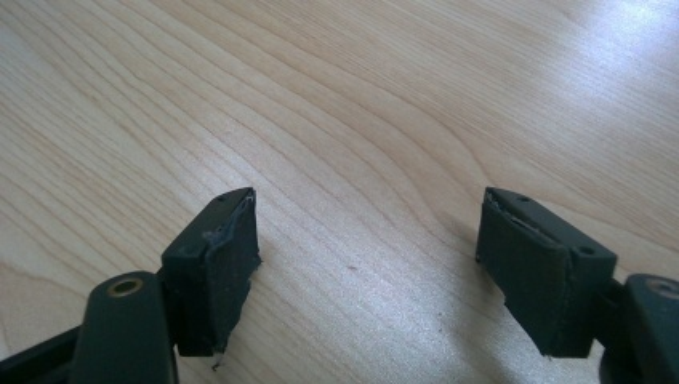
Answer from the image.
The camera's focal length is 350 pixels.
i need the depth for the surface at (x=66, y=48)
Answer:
6.0 in from the camera.
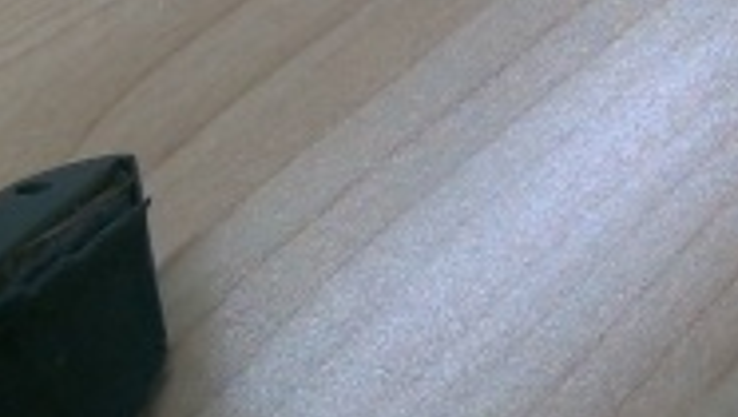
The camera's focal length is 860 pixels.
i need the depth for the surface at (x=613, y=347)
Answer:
3.7 in from the camera.
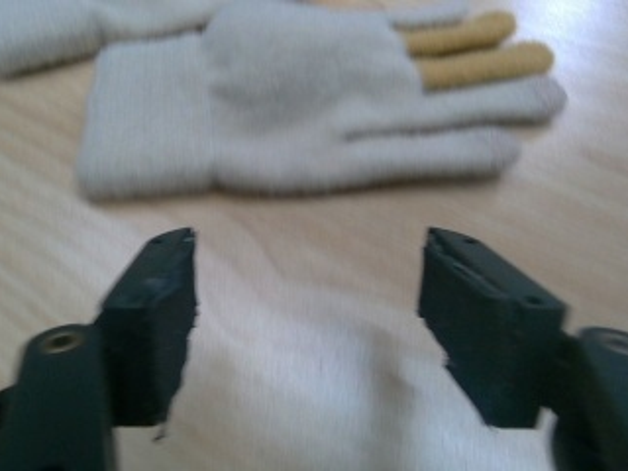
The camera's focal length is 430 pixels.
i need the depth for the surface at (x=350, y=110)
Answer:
7.3 in from the camera.
